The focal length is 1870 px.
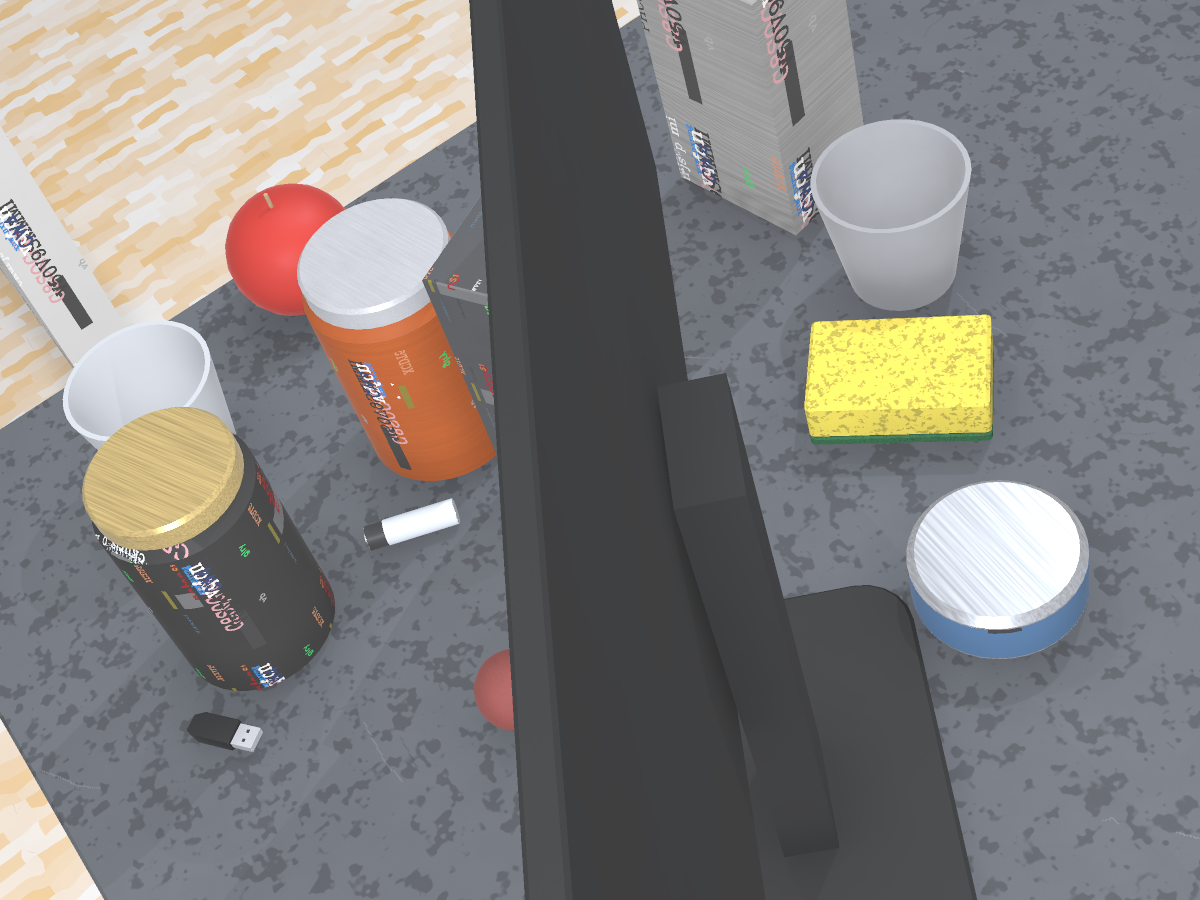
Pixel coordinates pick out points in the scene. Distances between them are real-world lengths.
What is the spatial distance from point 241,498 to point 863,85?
19.30 inches

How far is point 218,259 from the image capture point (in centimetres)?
237.6

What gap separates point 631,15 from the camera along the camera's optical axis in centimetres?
249.3

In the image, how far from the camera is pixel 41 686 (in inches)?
39.41

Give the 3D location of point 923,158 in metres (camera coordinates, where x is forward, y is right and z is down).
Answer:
(1.022, 0.177, -0.159)

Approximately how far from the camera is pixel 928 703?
0.869m

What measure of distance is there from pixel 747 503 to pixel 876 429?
0.352 metres

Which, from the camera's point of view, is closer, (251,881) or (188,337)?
(251,881)

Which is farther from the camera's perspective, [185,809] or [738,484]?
[185,809]

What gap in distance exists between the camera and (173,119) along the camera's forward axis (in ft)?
8.433

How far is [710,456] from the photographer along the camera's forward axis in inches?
25.23

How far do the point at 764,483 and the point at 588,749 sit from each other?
2.077 feet

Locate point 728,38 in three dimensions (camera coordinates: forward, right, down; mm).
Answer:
(988, 68, -217)

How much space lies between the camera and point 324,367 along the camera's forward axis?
110.0 cm

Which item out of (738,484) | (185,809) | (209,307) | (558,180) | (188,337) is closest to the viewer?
(558,180)

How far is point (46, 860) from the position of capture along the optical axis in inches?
74.13

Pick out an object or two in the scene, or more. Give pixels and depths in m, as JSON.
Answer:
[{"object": "jar", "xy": [209, 547], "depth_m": 0.873}, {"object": "battery", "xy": [411, 524], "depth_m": 0.997}]

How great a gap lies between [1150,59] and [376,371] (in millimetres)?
505
